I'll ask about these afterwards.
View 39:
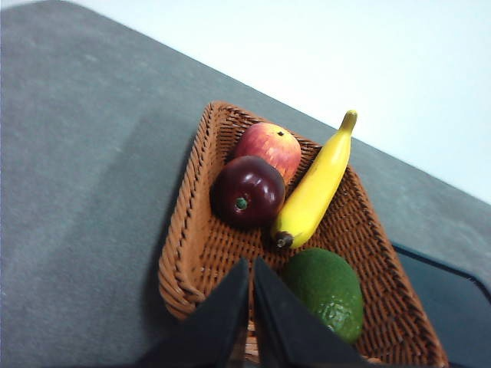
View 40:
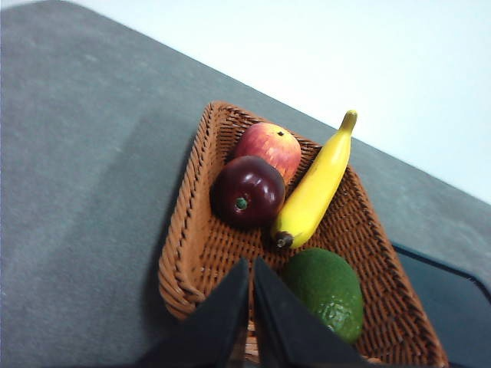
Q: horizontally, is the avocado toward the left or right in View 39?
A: right
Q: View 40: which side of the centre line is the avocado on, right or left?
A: right
